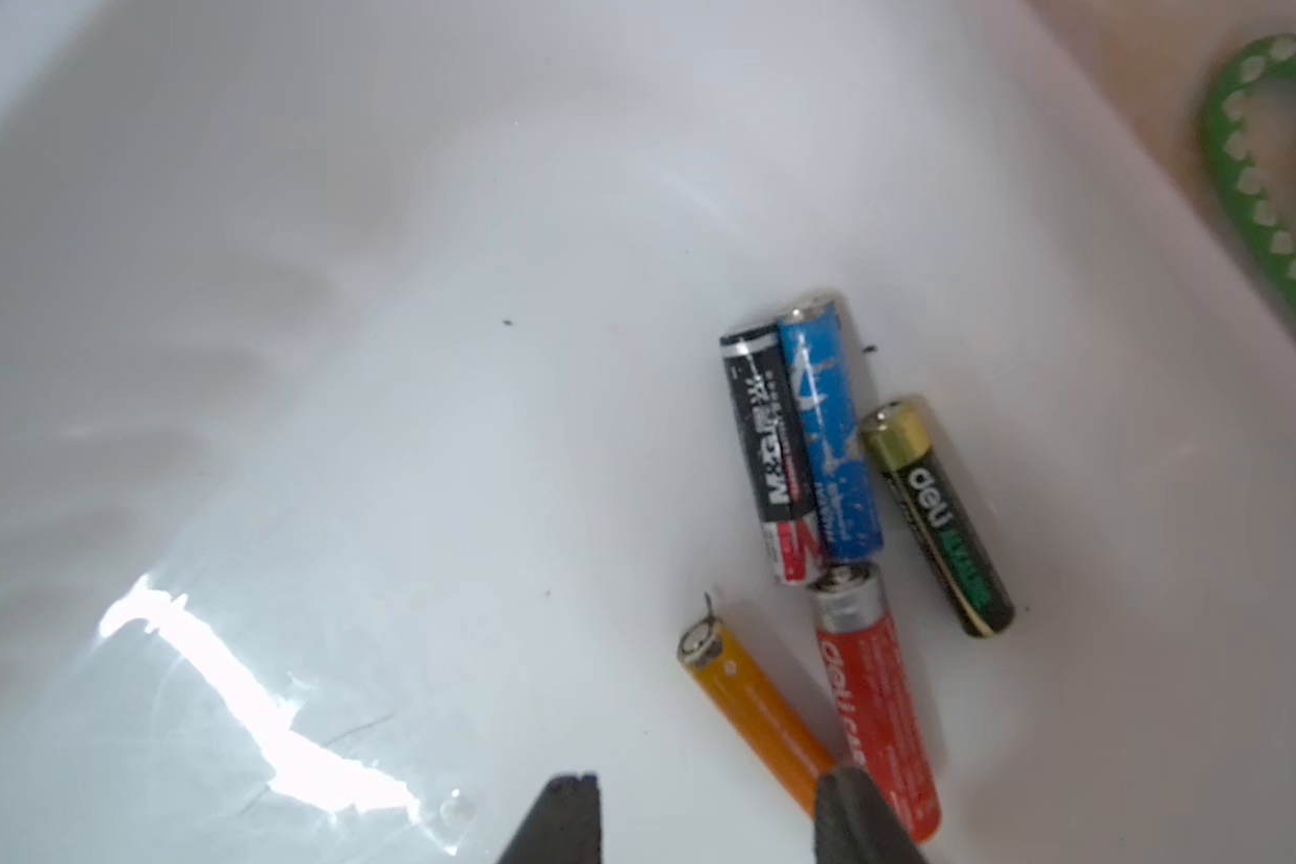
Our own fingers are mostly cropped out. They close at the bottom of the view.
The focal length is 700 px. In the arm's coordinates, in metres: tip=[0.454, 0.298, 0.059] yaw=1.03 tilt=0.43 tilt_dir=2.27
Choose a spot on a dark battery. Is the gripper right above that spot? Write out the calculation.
Dark battery: at (752, 351)
Where the gripper would land: (675, 707)
Error right in the picture ≈ 0.011 m
Error up in the picture ≈ 0.063 m
Picture right, in the arm's axes = (cos(yaw), sin(yaw)) = (cos(1.03), sin(1.03)) = (0.515, 0.857)
Picture up, in the arm's axes = (-sin(yaw), cos(yaw)) = (-0.857, 0.515)
Move = error right × picture right + error up × picture up = 0.011 × (0.515, 0.857) + 0.063 × (-0.857, 0.515) = (-0.048, 0.042) m
New position = tip + move = (0.454, 0.298) + (-0.048, 0.042) = (0.406, 0.340) m
Distance to move = √((-0.048)² + 0.042²) = 0.064 m
Lined up (within 0.02 m)? 0.064 ≥ 0.02, so no
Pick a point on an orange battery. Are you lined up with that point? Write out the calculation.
Orange battery: at (717, 663)
Where the gripper would land: (675, 707)
Error right in the picture ≈ 0.006 m
Error up in the picture ≈ 0.011 m
Picture right, in the arm's axes = (cos(yaw), sin(yaw)) = (cos(1.03), sin(1.03)) = (0.515, 0.857)
Picture up, in the arm's axes = (-sin(yaw), cos(yaw)) = (-0.857, 0.515)
Move = error right × picture right + error up × picture up = 0.006 × (0.515, 0.857) + 0.011 × (-0.857, 0.515) = (-0.006, 0.011) m
New position = tip + move = (0.454, 0.298) + (-0.006, 0.011) = (0.448, 0.309) m
Distance to move = √((-0.006)² + 0.011²) = 0.013 m
Lined up (within 0.02 m)? 0.013 < 0.02, so yes
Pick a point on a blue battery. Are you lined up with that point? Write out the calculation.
Blue battery: at (849, 521)
Where the gripper would land: (675, 707)
Error right in the picture ≈ 0.029 m
Error up in the picture ≈ 0.035 m
Picture right, in the arm's axes = (cos(yaw), sin(yaw)) = (cos(1.03), sin(1.03)) = (0.515, 0.857)
Picture up, in the arm's axes = (-sin(yaw), cos(yaw)) = (-0.857, 0.515)
Move = error right × picture right + error up × picture up = 0.029 × (0.515, 0.857) + 0.035 × (-0.857, 0.515) = (-0.015, 0.043) m
New position = tip + move = (0.454, 0.298) + (-0.015, 0.043) = (0.439, 0.341) m
Distance to move = √((-0.015)² + 0.043²) = 0.046 m
Lined up (within 0.02 m)? 0.046 ≥ 0.02, so no
